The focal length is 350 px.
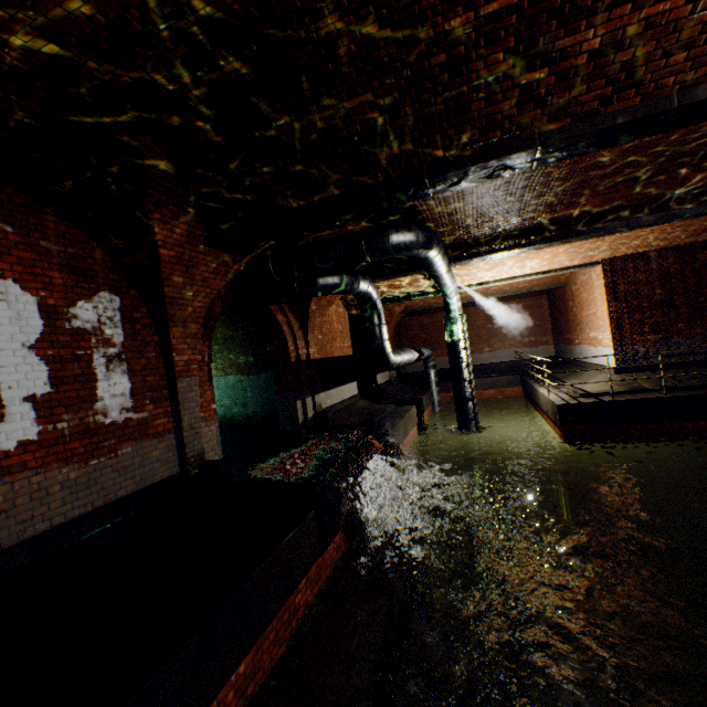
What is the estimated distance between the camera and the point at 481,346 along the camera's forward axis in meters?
23.0

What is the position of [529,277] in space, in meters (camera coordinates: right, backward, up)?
(6.57, -13.17, 2.82)

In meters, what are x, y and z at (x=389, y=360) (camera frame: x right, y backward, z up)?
(1.00, -9.87, -0.20)

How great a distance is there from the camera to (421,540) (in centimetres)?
1198

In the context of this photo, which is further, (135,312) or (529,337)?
(529,337)

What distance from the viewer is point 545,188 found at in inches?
250

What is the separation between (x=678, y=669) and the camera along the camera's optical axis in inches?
296

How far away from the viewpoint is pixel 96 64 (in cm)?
278

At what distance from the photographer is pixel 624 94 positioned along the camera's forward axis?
3545 millimetres

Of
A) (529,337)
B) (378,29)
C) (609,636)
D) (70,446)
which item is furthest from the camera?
(529,337)

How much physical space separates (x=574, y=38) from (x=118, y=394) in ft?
21.5

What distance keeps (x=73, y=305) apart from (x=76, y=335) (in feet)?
1.31

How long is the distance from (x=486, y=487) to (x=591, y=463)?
405 centimetres

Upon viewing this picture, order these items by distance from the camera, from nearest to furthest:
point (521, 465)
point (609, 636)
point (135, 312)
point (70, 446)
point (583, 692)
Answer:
point (70, 446) < point (135, 312) < point (583, 692) < point (609, 636) < point (521, 465)

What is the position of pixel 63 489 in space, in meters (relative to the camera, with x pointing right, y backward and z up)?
(-3.54, -4.32, -1.67)

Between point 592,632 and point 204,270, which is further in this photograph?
point 592,632

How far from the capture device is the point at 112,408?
501 centimetres

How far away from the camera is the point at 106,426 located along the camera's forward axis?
4.91 m

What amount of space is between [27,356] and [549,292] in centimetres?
2281

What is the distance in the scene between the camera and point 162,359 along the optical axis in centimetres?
592

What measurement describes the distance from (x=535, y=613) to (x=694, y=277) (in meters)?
11.3

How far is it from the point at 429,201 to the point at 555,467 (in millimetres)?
11364

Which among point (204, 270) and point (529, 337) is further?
point (529, 337)
